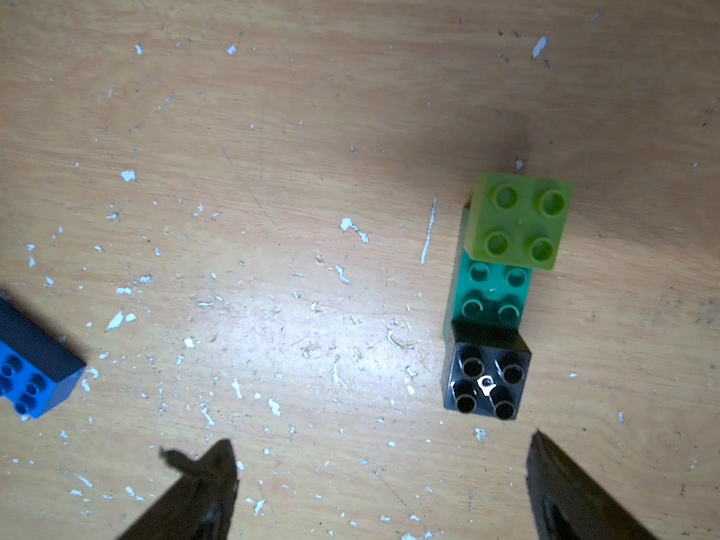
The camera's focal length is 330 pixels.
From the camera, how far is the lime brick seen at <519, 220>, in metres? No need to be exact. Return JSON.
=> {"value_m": 0.12}
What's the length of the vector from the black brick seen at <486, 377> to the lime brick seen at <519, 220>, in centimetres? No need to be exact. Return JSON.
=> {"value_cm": 6}
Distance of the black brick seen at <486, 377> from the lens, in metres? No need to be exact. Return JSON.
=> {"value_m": 0.14}
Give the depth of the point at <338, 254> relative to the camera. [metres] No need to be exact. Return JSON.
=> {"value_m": 0.17}
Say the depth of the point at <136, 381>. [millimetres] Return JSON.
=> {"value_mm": 212}
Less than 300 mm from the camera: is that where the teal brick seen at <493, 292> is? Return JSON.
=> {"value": true}
